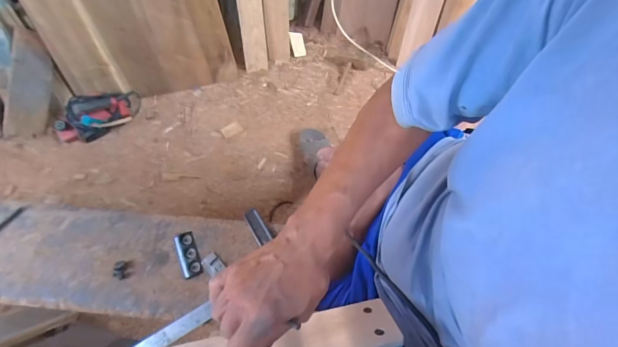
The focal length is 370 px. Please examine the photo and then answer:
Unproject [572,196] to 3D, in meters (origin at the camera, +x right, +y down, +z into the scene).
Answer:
(0.164, 0.014, 0.233)

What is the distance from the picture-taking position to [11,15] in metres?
1.34

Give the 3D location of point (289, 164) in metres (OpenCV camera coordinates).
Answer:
(-0.070, -0.033, 1.366)

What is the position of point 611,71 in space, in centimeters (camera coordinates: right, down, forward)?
(16.1, -5.4, 19.9)

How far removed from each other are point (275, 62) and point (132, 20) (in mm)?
530

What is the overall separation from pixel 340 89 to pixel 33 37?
1163 mm

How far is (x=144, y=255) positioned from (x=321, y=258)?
42.5cm

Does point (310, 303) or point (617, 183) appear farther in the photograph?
point (310, 303)

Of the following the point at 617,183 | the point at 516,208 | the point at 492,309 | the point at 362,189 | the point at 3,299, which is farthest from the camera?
the point at 3,299

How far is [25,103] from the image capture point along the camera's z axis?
1.35 m

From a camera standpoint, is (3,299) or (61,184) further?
(61,184)

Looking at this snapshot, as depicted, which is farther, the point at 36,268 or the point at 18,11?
the point at 18,11

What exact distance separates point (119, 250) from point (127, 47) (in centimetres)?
96.5

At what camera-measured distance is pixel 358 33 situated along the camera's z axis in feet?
5.11

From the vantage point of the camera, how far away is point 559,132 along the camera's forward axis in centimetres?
23.8

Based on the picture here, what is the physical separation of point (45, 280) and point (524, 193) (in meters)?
0.75

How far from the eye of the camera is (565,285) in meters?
0.24

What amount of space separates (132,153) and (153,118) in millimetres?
185

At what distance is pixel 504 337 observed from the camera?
0.32m

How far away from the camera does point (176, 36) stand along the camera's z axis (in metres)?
1.34

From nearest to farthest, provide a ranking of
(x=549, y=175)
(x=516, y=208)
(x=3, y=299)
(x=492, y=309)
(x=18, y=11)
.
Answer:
(x=549, y=175) < (x=516, y=208) < (x=492, y=309) < (x=3, y=299) < (x=18, y=11)

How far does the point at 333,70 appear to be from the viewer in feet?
4.96

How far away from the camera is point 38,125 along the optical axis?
140.3 cm
